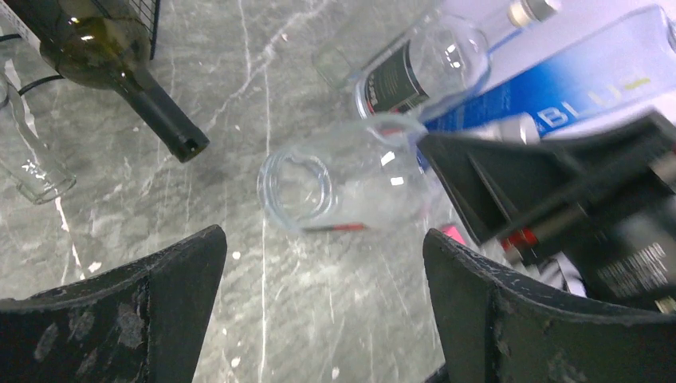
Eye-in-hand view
**Question:** what's the gap in depth from pixel <623, 181> to pixel <249, 364>
(Unit: cm) No need to be exact.
**Answer:** About 17 cm.

**Question:** what's the gap in depth from pixel <458, 270> to pixel <430, 100>
(Unit: cm) No need to be exact.
**Answer:** About 26 cm.

**Question:** Kindly provide the distance between pixel <249, 364> and pixel <604, 69>. (Unit: cm) No need to be exact.
**Answer:** About 43 cm.

**Question:** Guess how far pixel <288, 358> is from the lens. (Unit: cm) No need to be exact.
**Answer:** About 33 cm.

**Question:** quick q: pixel <233, 212> under 70 cm from the cam? Yes or no?
**Answer:** Yes.

**Question:** How far apart are pixel <623, 181> and pixel <430, 100> in real space, point to point? (Unit: cm) No need to be exact.
**Answer:** About 24 cm.

